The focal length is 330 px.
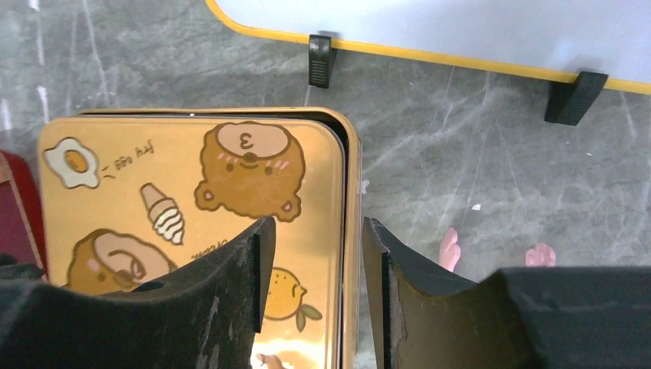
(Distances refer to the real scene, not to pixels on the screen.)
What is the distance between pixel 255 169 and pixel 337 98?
0.293 feet

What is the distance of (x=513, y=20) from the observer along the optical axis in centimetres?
16.9

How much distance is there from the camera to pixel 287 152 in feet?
0.56

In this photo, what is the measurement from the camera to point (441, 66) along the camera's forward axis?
221mm

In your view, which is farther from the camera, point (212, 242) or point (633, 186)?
point (633, 186)

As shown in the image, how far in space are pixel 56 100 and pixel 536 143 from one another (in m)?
0.37

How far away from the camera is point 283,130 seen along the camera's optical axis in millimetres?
170

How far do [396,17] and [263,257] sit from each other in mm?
146

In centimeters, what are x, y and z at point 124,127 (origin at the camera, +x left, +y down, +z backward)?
(11.6, -3.1, -18.5)

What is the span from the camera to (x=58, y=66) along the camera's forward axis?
26.9 cm

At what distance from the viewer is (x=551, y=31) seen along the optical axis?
0.17m

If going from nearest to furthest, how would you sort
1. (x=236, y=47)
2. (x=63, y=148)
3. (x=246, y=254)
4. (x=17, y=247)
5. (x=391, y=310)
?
1. (x=391, y=310)
2. (x=246, y=254)
3. (x=63, y=148)
4. (x=236, y=47)
5. (x=17, y=247)

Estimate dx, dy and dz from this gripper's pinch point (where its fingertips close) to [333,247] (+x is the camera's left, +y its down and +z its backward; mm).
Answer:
(-7, 14, -20)

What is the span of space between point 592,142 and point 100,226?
1.004ft

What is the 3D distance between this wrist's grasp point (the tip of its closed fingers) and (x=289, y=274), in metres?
0.04

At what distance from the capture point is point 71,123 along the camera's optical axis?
190 millimetres

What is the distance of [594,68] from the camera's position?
0.582 ft

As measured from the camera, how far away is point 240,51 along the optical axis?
0.798 ft

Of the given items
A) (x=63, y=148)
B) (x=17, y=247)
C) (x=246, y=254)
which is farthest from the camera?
(x=17, y=247)

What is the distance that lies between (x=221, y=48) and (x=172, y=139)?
0.10 metres

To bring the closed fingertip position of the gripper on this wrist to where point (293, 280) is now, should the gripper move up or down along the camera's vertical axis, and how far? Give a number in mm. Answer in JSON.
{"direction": "down", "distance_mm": 32}

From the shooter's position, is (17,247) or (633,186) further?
(17,247)

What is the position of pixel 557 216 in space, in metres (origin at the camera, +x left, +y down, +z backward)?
(-0.146, 0.021, -0.213)

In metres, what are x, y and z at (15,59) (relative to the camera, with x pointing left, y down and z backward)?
(0.264, -0.103, -0.276)

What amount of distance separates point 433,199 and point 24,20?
356 mm

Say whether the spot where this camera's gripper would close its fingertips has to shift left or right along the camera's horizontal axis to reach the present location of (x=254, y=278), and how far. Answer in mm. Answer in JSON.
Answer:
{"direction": "left", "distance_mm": 20}

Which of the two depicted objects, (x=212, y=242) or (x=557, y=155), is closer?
(x=212, y=242)
